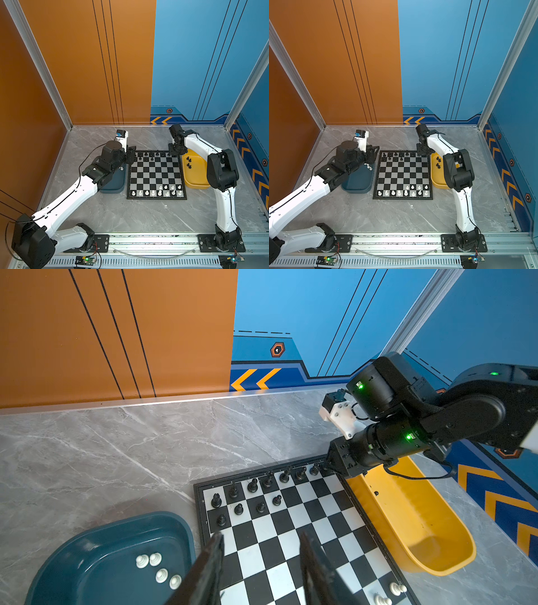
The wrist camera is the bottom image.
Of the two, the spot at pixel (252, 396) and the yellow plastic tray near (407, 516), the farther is the spot at pixel (252, 396).
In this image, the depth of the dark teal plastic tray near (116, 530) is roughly 10.0 inches.
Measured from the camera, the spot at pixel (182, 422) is 17.8 inches away.
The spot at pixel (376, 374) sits 9.7 inches from the camera.
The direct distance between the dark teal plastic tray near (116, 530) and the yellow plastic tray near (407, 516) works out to 21.6 inches.
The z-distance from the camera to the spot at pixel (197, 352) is 18.3 inches.
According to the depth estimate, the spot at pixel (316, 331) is 21.4 inches from the camera.
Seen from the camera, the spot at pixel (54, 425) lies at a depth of 15.1 inches.
